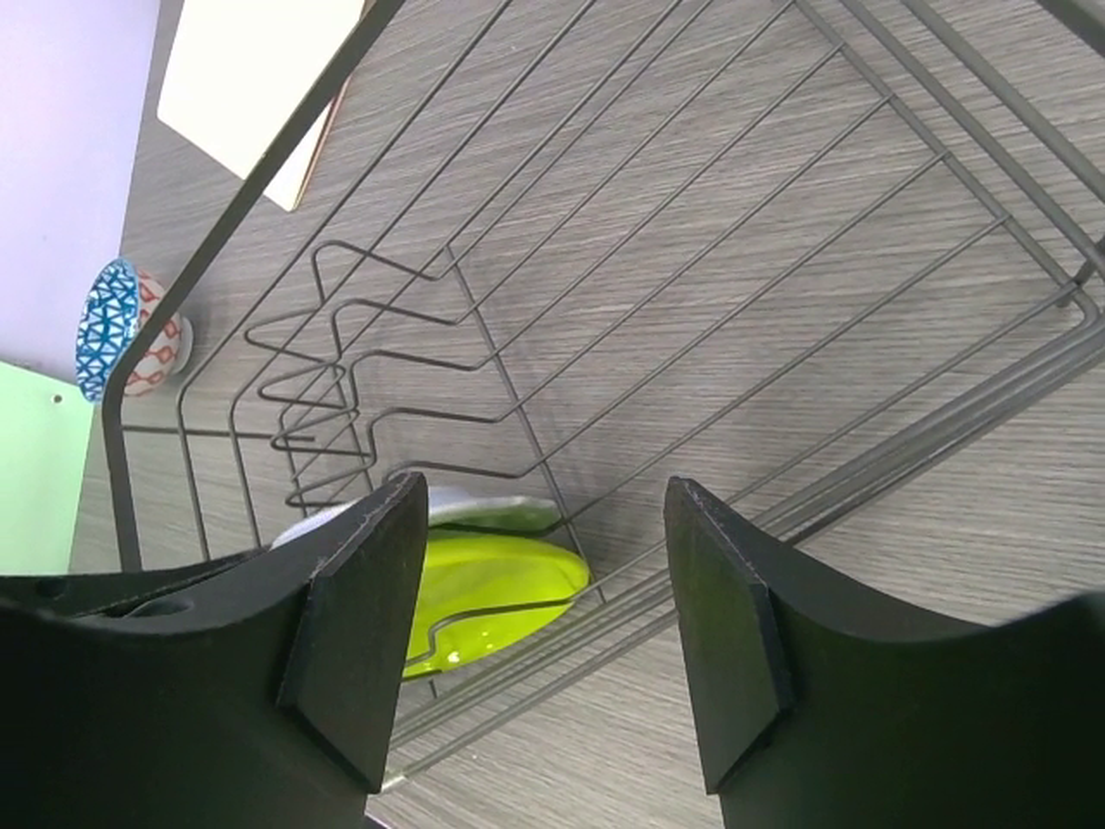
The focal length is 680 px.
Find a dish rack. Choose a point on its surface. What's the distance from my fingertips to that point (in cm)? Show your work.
Where the fingertips would meet: at (542, 495), depth ≈ 14.9 cm
Dish rack: at (624, 208), depth ≈ 32.0 cm
Ahead = object depth − fingertip depth = 32.0 − 14.9 = 17.1 cm
Right of the fingertips ≈ 3.6 cm
Down from the fingertips ≈ -11.5 cm
Distance = √(ahead² + right² + down²) = √(17.1² + 3.6² + (-11.5)²) = 20.9 cm
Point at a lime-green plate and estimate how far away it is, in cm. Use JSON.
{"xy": [477, 574], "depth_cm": 24.1}
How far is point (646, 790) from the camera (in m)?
0.276
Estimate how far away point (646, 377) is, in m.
0.299
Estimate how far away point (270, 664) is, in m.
0.071
